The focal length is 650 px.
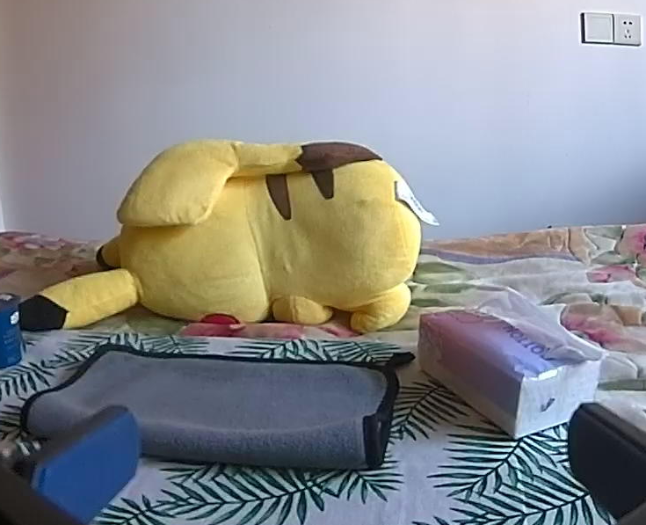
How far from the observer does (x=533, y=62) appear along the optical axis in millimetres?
1585

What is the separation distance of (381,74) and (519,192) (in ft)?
1.588

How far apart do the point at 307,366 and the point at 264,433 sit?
14.3 centimetres

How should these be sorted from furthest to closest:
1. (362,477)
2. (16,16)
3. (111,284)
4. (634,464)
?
(16,16)
(111,284)
(362,477)
(634,464)

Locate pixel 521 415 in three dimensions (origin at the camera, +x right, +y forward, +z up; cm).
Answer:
(14.8, 46.3, -11.5)

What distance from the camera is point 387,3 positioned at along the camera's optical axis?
5.292 feet

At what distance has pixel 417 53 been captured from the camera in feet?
5.366

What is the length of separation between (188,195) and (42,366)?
25.9 centimetres

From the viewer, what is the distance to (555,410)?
47.5 cm

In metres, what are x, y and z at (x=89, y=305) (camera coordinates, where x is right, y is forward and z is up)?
(-0.275, 0.731, -0.050)

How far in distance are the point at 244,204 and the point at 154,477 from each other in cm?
40.7

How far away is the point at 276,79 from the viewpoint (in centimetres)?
172.0

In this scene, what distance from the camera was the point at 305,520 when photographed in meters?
0.389

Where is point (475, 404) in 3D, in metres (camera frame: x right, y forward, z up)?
(0.123, 0.514, -0.117)

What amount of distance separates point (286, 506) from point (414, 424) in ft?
0.461

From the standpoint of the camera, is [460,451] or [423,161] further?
[423,161]

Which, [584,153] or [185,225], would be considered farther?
[584,153]

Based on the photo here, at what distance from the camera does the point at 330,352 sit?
64.0cm

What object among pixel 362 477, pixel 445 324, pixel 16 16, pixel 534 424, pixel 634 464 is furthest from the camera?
pixel 16 16

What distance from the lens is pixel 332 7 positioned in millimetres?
1641

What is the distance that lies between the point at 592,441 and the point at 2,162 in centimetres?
217.2

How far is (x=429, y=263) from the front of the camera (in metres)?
0.941

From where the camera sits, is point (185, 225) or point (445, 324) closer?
point (445, 324)
